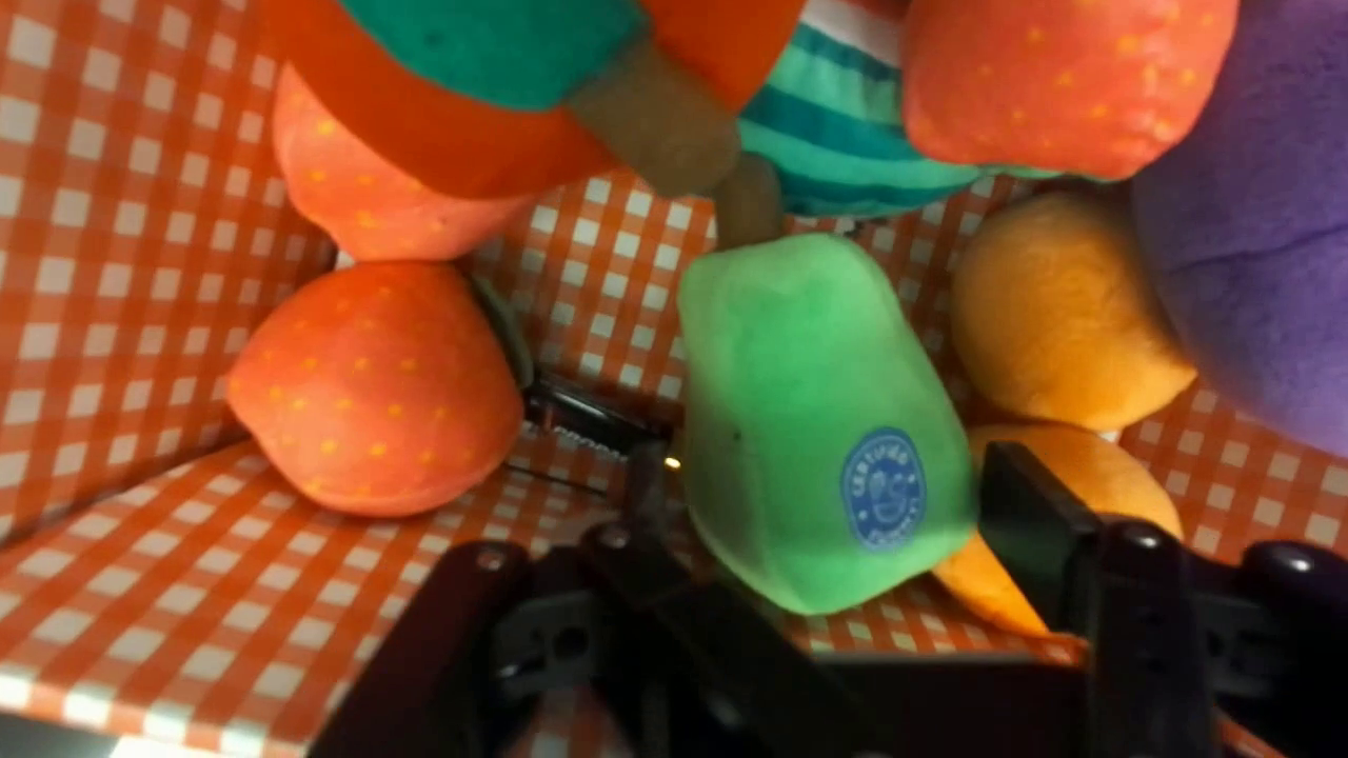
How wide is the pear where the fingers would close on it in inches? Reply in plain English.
It's about 2.0 inches across.
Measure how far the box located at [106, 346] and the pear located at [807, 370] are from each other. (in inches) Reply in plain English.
Around 4.8 inches, point to point.
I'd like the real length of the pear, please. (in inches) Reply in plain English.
Estimated 3.0 inches.
